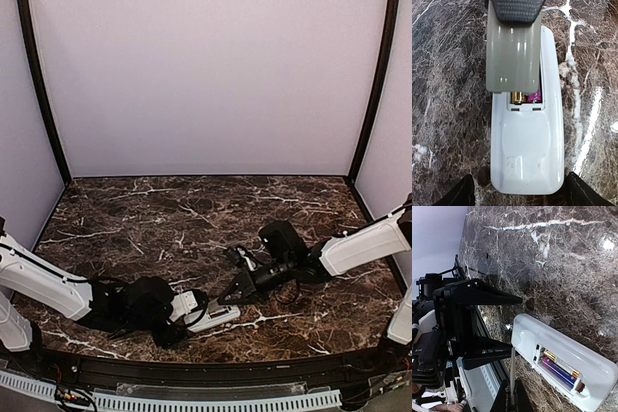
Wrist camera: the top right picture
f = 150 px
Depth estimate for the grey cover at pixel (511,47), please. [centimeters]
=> 5.8
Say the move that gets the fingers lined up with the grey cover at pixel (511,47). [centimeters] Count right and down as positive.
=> [-0.5, -8.5]
